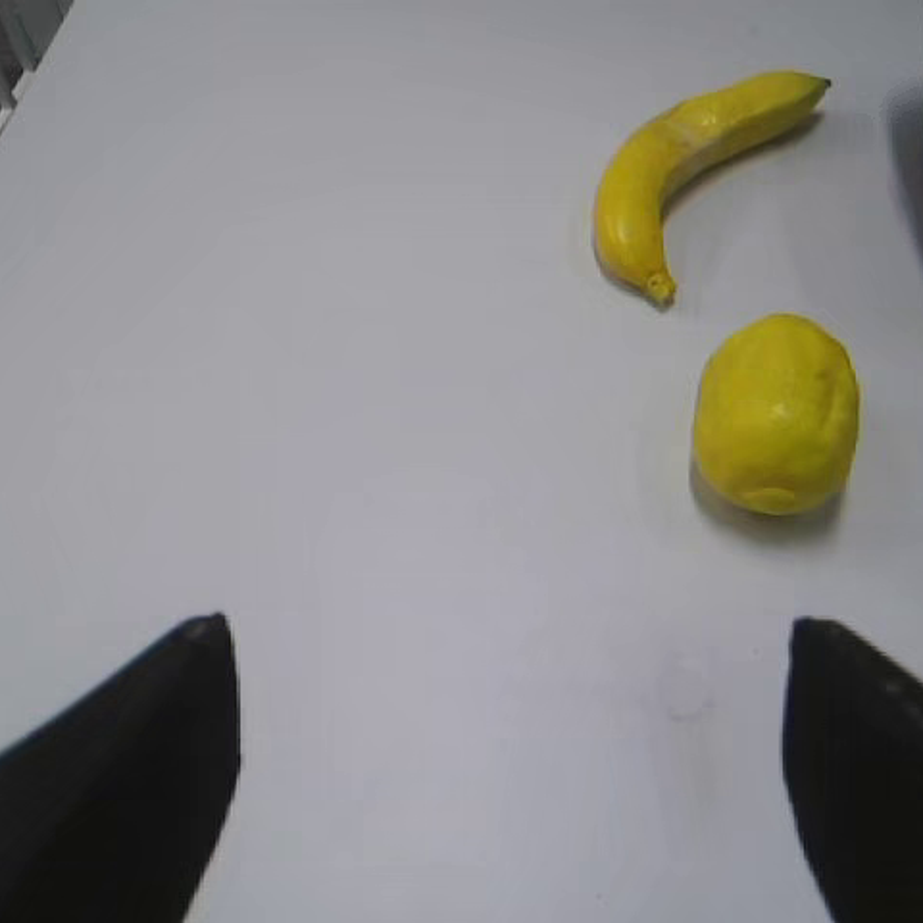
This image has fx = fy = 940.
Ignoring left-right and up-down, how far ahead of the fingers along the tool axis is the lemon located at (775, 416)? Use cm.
23.8 centimetres
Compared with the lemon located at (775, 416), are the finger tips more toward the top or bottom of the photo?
bottom
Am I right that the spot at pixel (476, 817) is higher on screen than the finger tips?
no
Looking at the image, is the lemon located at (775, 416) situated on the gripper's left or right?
right
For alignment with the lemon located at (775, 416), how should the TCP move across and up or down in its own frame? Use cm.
right: 10.4 centimetres / down: 4.7 centimetres
